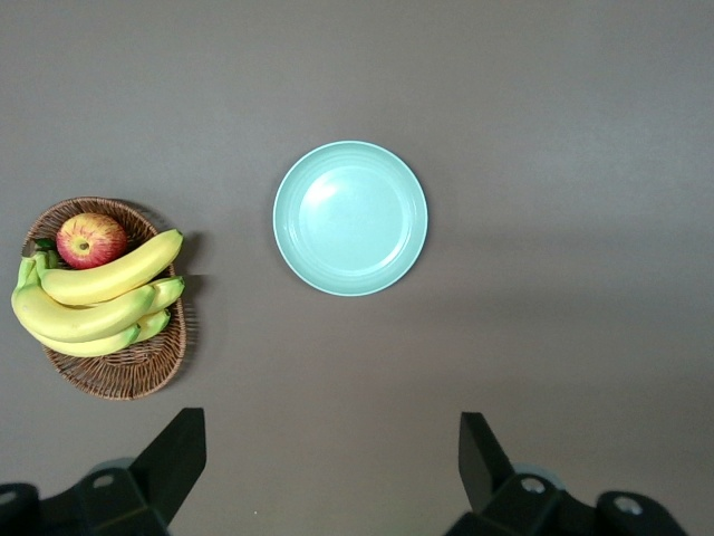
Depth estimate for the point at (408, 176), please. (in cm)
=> Maybe 54.8 cm.
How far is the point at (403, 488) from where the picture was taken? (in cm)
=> It's roughly 65.0 cm from the lens.
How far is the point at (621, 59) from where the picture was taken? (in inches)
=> About 21.2 in from the camera.
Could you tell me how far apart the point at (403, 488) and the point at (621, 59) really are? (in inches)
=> It's about 25.9 in.
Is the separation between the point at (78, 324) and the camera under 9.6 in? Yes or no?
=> no
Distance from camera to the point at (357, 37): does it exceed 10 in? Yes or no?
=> yes
